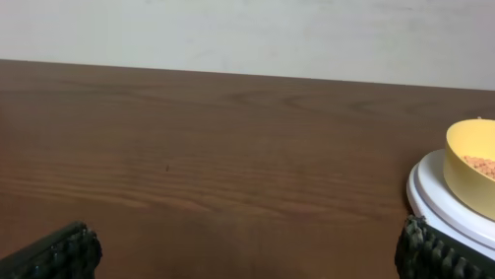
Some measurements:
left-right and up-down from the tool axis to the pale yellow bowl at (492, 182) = right 19.4 cm, then down 7.8 cm
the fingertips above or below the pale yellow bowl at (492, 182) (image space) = below
